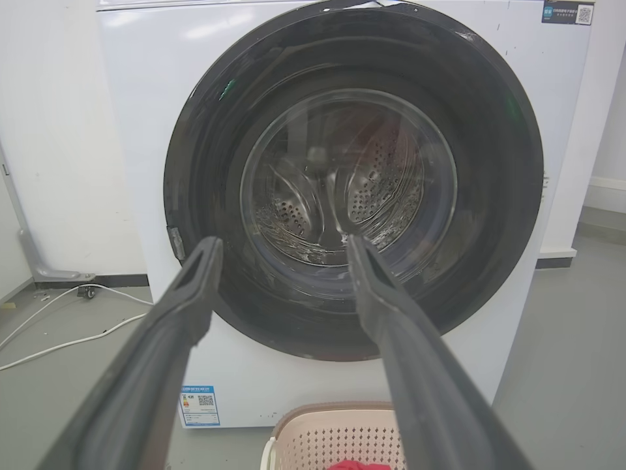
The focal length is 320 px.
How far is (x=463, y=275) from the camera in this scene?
0.480 m

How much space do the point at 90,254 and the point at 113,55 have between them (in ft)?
3.117

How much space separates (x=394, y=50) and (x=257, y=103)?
0.167m

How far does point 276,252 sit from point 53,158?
90.2cm

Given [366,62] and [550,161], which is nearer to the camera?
[366,62]

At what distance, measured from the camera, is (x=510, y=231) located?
448 mm

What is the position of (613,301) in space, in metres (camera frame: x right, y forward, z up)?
(0.953, 1.045, -0.211)

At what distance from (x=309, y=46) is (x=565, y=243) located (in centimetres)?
129.0

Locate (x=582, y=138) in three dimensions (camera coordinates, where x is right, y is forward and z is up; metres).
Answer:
(0.878, 1.061, 0.314)

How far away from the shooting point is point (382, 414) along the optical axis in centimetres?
54.2

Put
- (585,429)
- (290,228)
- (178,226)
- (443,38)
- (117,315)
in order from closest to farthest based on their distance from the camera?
(443,38)
(178,226)
(290,228)
(585,429)
(117,315)

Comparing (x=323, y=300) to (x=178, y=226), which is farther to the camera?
(x=323, y=300)

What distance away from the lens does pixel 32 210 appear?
0.993 meters

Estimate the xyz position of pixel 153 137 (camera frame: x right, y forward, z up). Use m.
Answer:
(-0.208, 0.398, 0.127)

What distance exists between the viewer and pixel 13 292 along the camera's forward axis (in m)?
0.969

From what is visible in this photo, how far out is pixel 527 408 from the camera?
0.709 meters

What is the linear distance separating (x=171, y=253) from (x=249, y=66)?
0.279 meters

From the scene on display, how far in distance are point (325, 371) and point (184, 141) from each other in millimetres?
444

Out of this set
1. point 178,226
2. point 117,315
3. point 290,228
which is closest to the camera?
point 178,226

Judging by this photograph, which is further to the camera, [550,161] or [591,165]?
[591,165]

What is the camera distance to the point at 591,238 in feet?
4.860

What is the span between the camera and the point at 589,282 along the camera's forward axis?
1.149 m

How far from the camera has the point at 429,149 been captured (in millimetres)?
444
